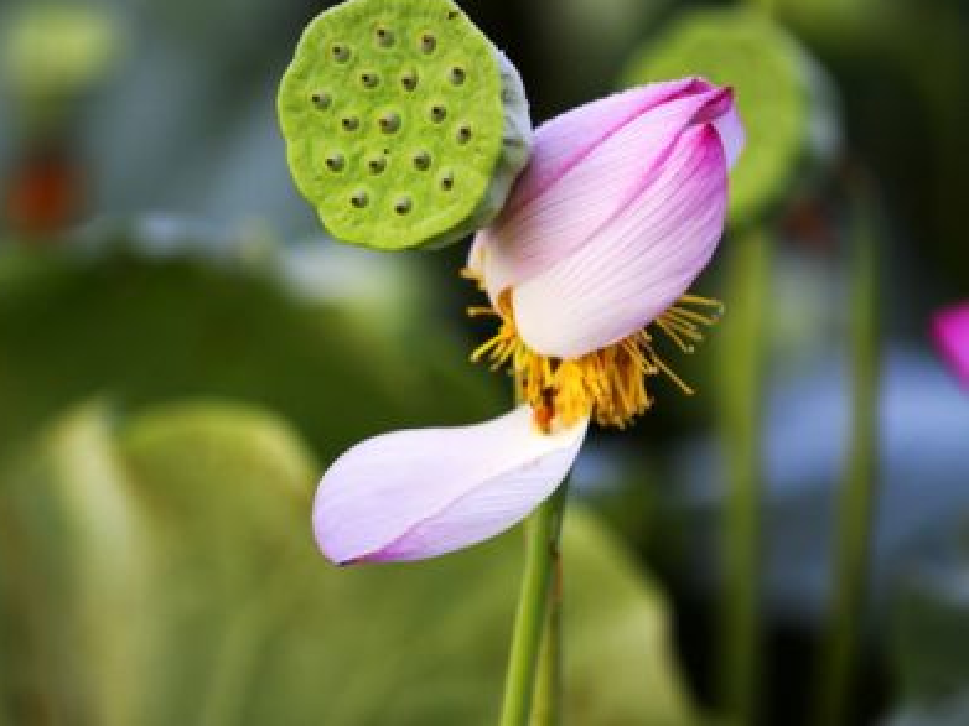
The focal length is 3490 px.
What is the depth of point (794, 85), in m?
1.45
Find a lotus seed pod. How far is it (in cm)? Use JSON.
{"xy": [402, 122], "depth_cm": 111.6}
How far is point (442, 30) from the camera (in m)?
1.10
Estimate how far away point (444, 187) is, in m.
1.10
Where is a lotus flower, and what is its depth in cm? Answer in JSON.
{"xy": [558, 323], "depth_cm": 111.1}
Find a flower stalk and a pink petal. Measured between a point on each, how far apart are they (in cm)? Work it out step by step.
Flower stalk: pixel (853, 472), depth ≈ 163.5 cm
Pink petal: pixel (439, 486), depth ≈ 109.7 cm
Offset in the image plane ≈ 20.9 cm
Depth offset = 163.5 - 109.7 = 53.8 cm
Total distance = √(offset in the image plane² + depth offset²) = √(20.9² + 53.8²) = 57.7 cm
